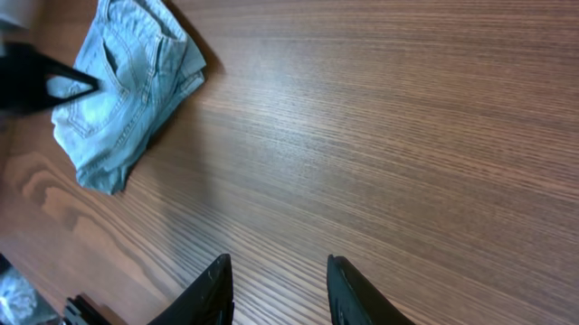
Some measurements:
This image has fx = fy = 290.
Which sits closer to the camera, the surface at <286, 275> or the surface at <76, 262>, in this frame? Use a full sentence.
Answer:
In the depth comparison of the surface at <286, 275> and the surface at <76, 262>, the closer one is the surface at <286, 275>.
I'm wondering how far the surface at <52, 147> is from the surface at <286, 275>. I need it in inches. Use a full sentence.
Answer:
The segment joining the surface at <286, 275> and the surface at <52, 147> has a length of 21.6 inches.
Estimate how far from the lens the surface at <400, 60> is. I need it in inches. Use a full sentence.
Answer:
The estimated depth of the surface at <400, 60> from the camera is 11.2 inches.
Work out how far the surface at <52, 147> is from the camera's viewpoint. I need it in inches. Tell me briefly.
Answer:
The depth of the surface at <52, 147> is 22.6 inches.
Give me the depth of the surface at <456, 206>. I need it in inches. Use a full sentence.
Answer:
From the lens, the surface at <456, 206> is about 9.8 inches away.
